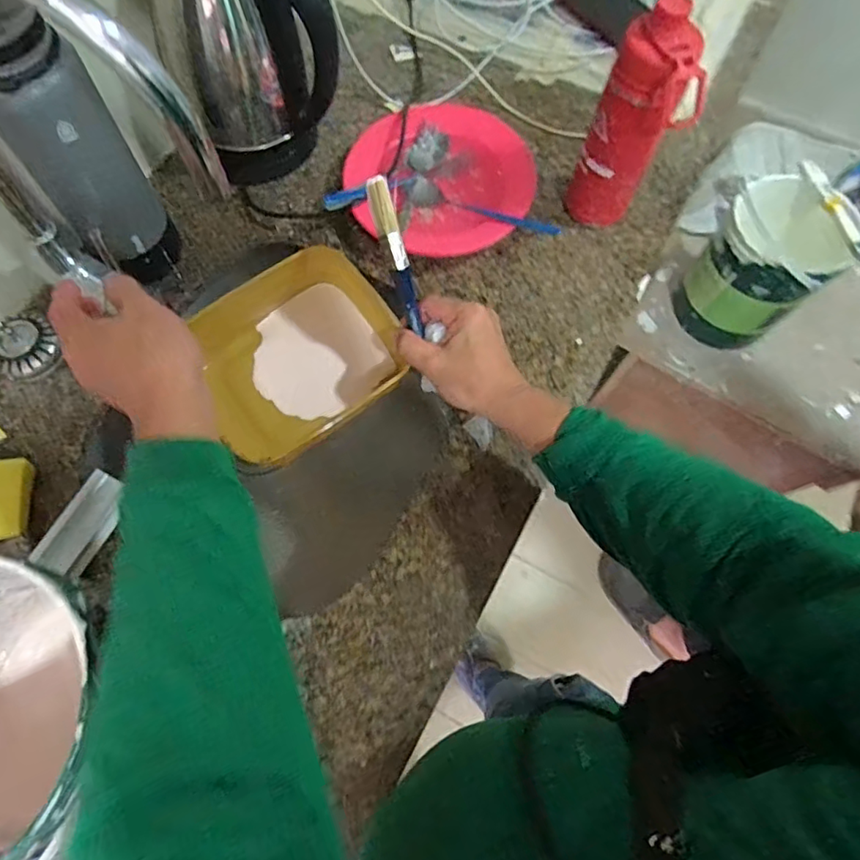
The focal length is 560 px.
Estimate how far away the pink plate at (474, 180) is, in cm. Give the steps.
Edge pixels: (341, 180), (537, 180)
Real size ~ 23.3 cm
Size in the image = 537 - 341 = 196 px
Distance from the camera = focal length * real size / size in the image = 560 * 23.3 / 196 = 66.6 cm
